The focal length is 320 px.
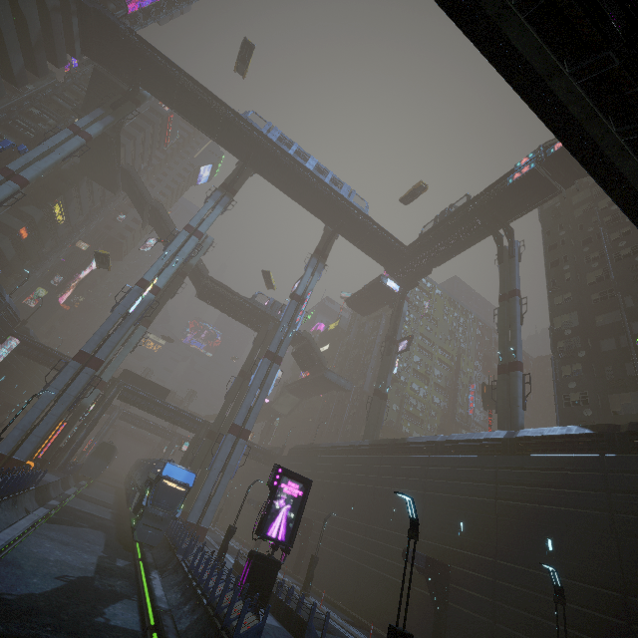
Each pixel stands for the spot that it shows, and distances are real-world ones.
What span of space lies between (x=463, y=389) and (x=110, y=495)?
6527cm

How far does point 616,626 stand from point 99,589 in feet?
73.1

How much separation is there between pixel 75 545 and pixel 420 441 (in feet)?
84.0

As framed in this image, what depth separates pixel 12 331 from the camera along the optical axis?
38.8 metres

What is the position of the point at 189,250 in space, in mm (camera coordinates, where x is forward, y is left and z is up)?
(37125, 15024, 7947)

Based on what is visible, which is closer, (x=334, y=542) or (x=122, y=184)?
(x=334, y=542)

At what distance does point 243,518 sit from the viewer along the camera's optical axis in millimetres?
50656

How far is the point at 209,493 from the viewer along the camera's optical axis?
30.2 metres

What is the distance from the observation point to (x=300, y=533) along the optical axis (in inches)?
1325

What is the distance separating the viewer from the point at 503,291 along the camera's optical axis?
1394 inches

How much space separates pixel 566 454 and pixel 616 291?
21291mm

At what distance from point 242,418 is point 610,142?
3341cm

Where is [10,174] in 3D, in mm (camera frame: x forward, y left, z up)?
(30625, 29620, 13829)

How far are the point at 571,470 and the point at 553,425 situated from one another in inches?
2852

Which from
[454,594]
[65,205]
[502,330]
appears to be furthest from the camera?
[65,205]

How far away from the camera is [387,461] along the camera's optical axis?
3025cm

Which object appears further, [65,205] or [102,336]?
[65,205]

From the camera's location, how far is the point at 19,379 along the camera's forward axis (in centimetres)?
4900

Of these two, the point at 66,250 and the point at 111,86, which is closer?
the point at 111,86

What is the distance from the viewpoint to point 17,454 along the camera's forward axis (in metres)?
24.3

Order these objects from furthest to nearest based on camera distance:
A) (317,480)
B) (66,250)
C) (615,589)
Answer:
(66,250), (317,480), (615,589)

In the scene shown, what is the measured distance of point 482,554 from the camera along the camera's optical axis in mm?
19578

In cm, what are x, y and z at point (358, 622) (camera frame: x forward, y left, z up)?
(2180, -269, -2074)
